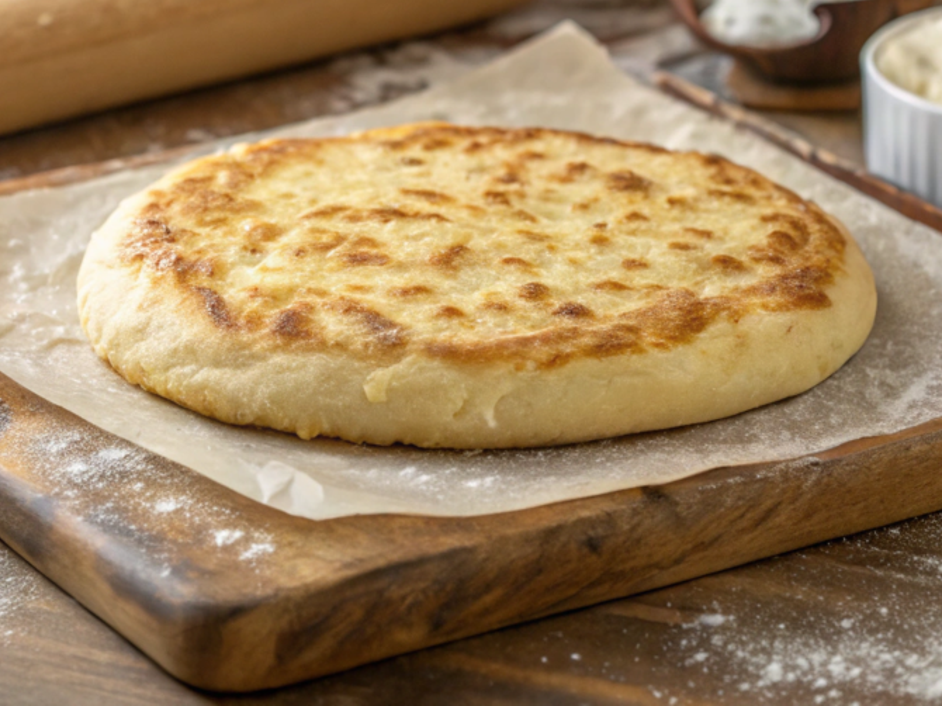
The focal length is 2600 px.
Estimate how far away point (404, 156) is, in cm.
87.9
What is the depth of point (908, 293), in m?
0.835
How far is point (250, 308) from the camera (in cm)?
77.1
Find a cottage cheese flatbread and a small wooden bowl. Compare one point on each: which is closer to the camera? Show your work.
Cottage cheese flatbread: at (470, 286), depth ≈ 79.0 cm
Small wooden bowl: at (834, 18), depth ≈ 99.8 cm
Comparison: 79.0 < 99.8
Answer: cottage cheese flatbread
